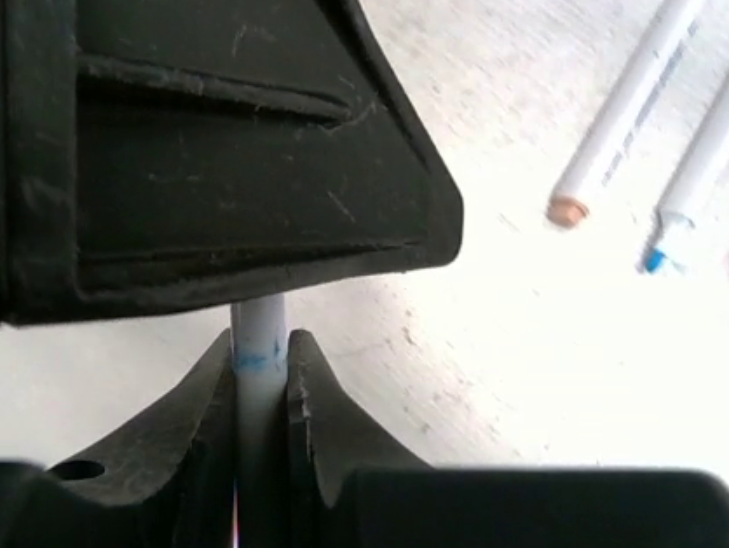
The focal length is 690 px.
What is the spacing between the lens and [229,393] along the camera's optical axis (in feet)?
0.356

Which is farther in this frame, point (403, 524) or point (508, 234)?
point (508, 234)

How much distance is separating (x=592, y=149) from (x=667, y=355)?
76 millimetres

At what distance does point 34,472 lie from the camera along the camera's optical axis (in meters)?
0.038

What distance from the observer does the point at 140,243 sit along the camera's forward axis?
0.074 m

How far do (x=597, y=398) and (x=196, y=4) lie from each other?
21.1cm

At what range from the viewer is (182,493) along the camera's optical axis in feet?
0.229

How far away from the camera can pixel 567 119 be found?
253 mm

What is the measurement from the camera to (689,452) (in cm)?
24.5

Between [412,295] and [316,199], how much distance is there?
0.161 metres

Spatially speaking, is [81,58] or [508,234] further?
[508,234]

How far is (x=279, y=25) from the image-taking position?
0.280 ft

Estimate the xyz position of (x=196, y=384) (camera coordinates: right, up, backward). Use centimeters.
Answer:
(-2.7, -1.8, -10.9)

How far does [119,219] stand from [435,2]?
0.703ft

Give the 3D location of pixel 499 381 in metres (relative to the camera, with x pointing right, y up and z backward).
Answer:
(0.047, -0.038, -0.248)

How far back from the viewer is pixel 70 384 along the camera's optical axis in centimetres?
25.4

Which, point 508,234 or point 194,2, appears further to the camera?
point 508,234

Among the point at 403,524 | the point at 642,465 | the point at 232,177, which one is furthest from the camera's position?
the point at 642,465

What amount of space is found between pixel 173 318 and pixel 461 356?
0.107 m

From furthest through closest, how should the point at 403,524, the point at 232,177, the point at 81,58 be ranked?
the point at 232,177 → the point at 81,58 → the point at 403,524

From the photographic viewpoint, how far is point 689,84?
0.826 ft

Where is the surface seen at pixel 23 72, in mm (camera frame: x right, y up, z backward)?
(-27, 16, -52)

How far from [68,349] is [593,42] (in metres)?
0.227
